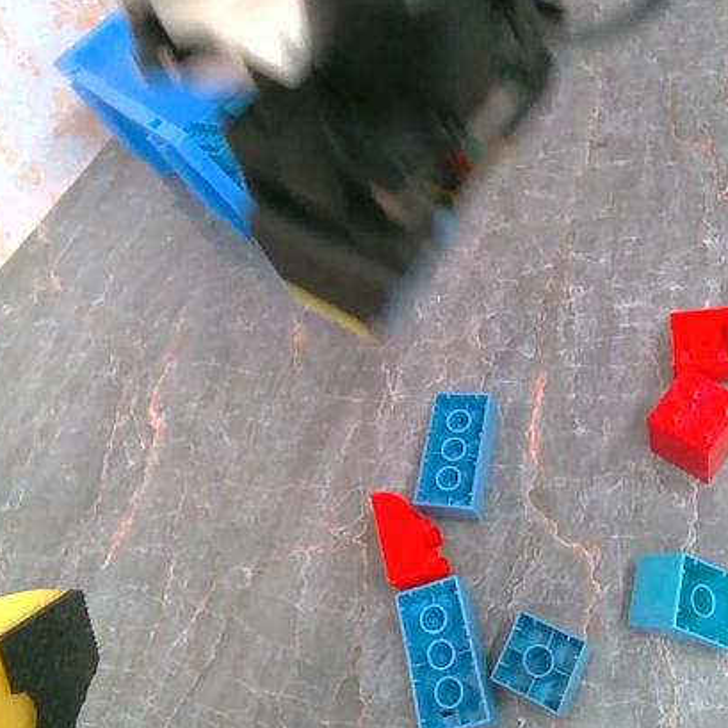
(1) If a marble started at the small square teal brick at x=686, y=598 and rolled straight toward the left edge of the photo, would it cross the photo's centre line?
Solution: yes
(2) If the small square teal brick at x=686, y=598 were in the middle of the frame, which direction, left or right, would the camera turn to put the long red lego at x=408, y=536 there instead?
Solution: left
